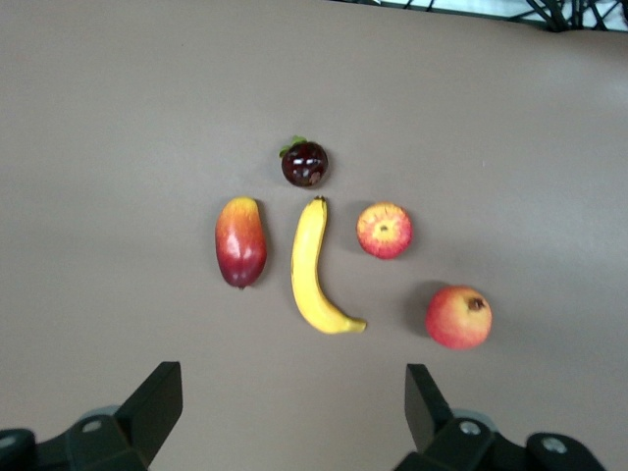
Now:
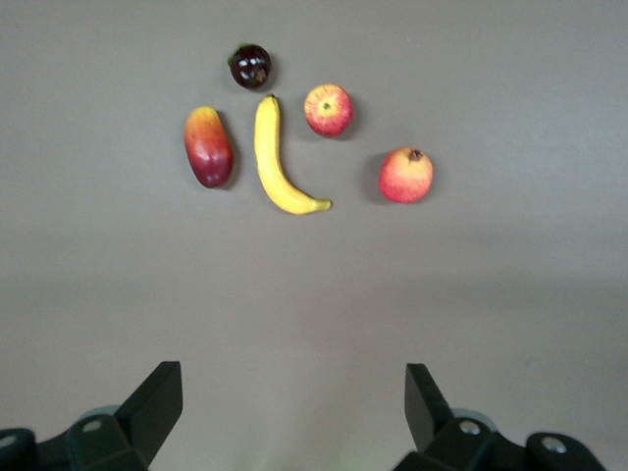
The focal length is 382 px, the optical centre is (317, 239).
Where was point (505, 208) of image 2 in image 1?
[565, 368]
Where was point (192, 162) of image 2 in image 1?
[220, 257]
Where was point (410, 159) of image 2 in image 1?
[470, 307]
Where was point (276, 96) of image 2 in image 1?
[326, 199]
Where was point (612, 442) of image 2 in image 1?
out of view
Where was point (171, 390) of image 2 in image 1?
on the gripper
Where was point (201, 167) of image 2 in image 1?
[229, 264]
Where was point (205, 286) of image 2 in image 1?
[207, 387]
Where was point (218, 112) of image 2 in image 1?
[258, 203]
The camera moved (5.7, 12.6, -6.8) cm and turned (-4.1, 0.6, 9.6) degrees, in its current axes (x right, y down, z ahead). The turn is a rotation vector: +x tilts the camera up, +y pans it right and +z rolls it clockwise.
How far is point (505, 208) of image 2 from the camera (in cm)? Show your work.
Same point in image 1: (565, 368)
Lens distortion: small
With the camera's turn undone = (565, 368) rotated by (4.1, -0.6, -9.6) degrees = (570, 296)
Shift in y = 296 - 208 = 88 px
Pixels from centre = 296 - 239 = 57 px
Depth = (focal length · move down - pixels from centre · move ahead) / shift = (382 · 12.6 - 57 · (-6.8)) / 88 = (4813.2 - (-387.6)) / 88 = 5200.8 / 88 = 59.1 cm
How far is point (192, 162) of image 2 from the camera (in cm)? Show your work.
Same point in image 1: (220, 257)
Lens distortion: small
With the camera's turn undone = (220, 257) rotated by (4.1, -0.6, -9.6) degrees = (218, 246)
Shift in y = 246 - 162 = 84 px
Pixels from centre = 246 - 239 = 7 px
Depth = (focal length · move down - pixels from centre · move ahead) / shift = (382 · 12.6 - 7 · (-6.8)) / 84 = (4813.2 - (-47.6)) / 84 = 4860.8 / 84 = 57.9 cm
